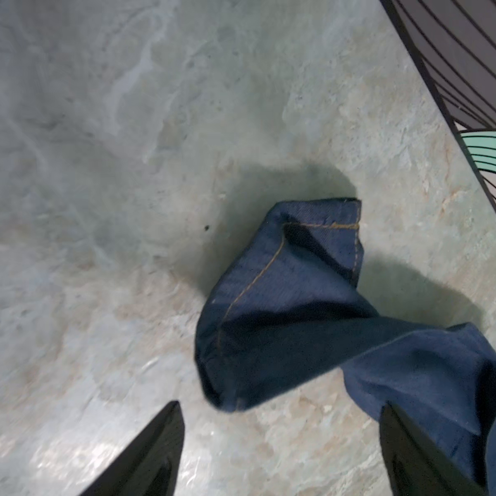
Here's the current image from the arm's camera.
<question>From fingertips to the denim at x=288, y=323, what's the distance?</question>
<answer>Looks like 0.062 m.</answer>
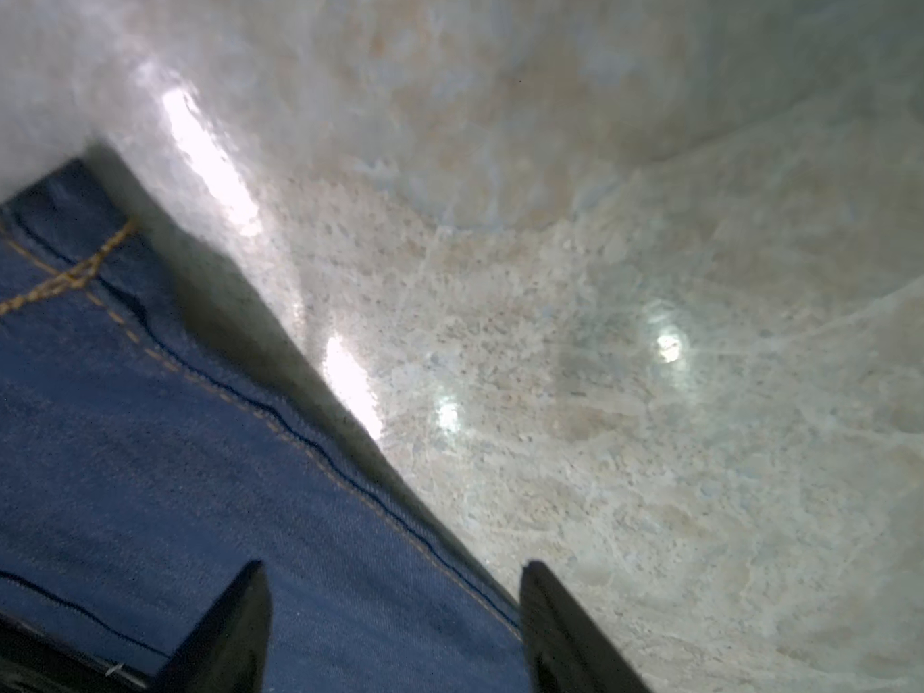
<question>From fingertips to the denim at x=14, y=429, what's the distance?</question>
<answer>Looks like 0.107 m.</answer>
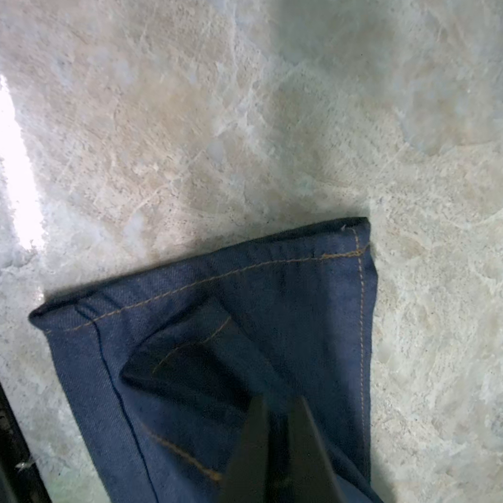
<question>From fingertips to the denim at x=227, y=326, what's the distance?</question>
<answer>Looks like 0.069 m.</answer>
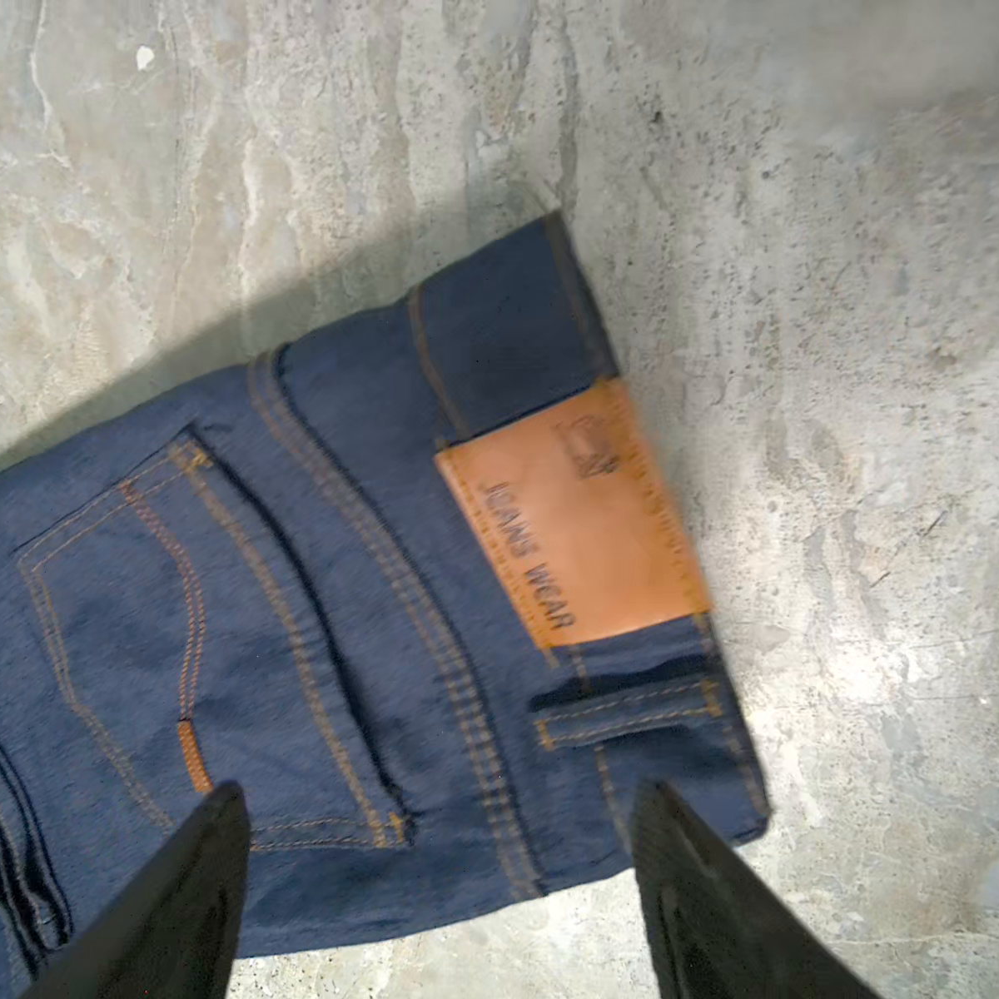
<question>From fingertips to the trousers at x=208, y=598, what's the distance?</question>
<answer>Looks like 0.144 m.</answer>
